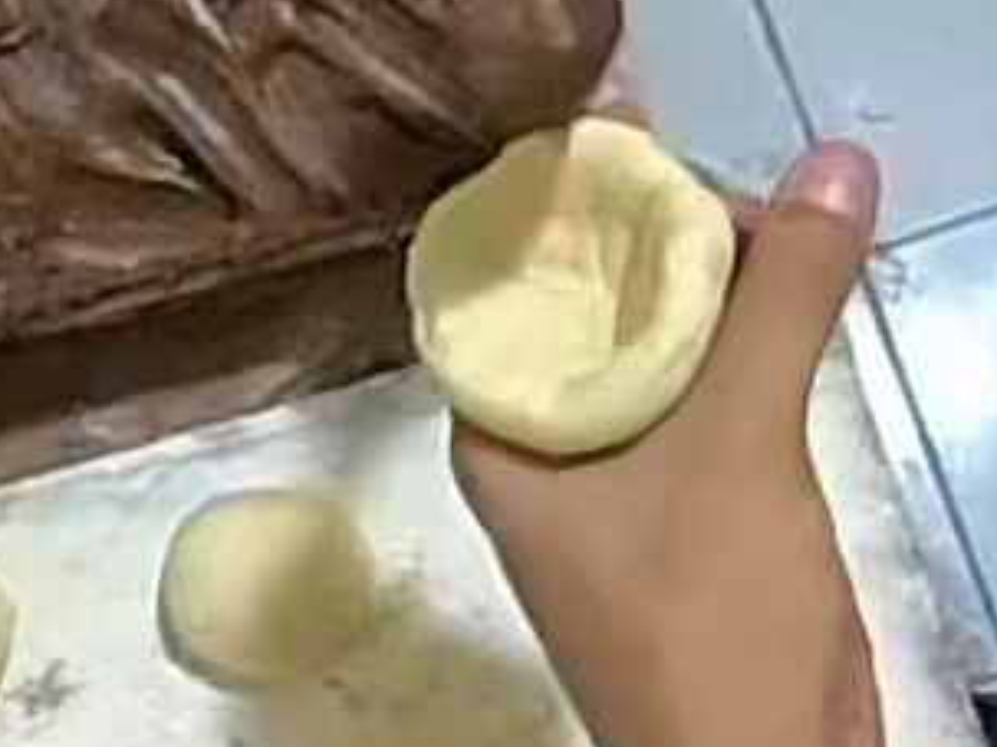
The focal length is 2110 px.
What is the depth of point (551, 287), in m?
0.394
